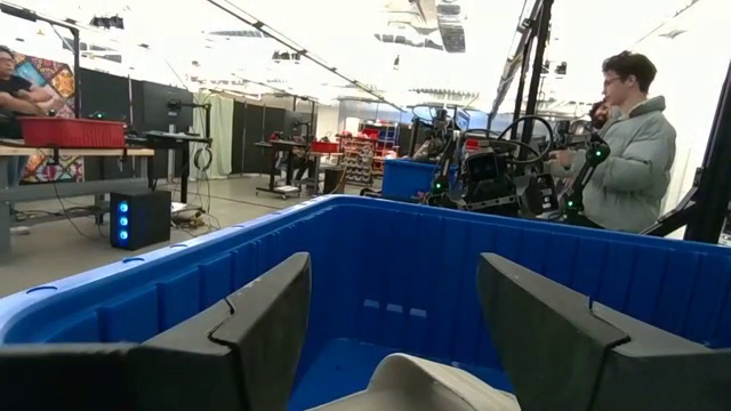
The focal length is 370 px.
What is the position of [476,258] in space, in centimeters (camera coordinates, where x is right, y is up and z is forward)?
(13.9, -6.3, 47.2)

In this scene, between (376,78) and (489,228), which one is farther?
(376,78)

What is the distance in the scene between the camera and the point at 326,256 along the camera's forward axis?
1.453 ft

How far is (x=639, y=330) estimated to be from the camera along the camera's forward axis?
0.064 meters

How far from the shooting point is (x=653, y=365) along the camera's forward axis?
0.164 feet

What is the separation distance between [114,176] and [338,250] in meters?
3.825

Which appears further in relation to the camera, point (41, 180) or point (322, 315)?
point (41, 180)

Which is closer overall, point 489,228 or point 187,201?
point 489,228

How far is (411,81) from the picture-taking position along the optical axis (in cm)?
556.5

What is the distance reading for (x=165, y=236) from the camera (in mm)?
3536

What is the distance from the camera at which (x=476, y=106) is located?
17.905 feet

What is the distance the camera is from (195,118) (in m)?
4.398

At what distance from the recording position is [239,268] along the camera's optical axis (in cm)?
26.5

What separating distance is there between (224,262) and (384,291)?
11.53 inches

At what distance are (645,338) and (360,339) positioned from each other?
484 millimetres

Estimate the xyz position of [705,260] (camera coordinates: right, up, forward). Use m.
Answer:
(0.392, -0.060, 0.425)

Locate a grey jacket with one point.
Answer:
(628, 148)

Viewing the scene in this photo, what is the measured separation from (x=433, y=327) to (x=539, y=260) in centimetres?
16.0
